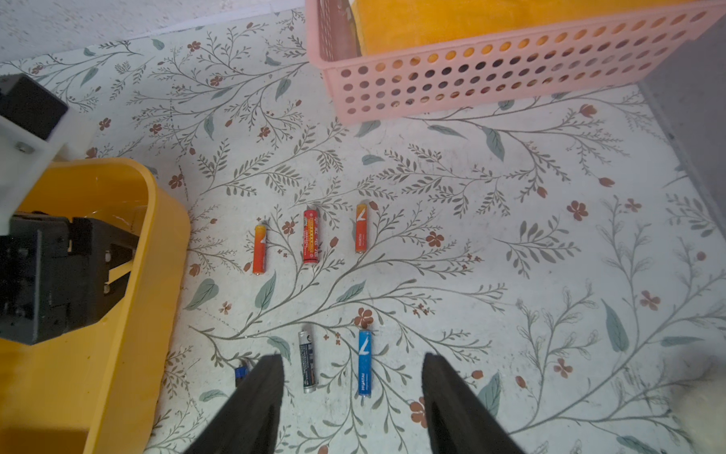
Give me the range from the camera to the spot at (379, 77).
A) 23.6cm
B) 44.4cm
A) 23.6cm
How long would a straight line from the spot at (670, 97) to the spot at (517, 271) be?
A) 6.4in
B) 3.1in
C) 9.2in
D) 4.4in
C) 9.2in
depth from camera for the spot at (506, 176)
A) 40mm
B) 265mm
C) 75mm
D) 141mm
B) 265mm
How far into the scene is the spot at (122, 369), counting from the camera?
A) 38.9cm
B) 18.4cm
B) 18.4cm
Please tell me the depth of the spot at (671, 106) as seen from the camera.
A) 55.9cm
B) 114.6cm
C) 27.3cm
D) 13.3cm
C) 27.3cm
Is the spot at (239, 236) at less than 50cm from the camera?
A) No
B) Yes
B) Yes
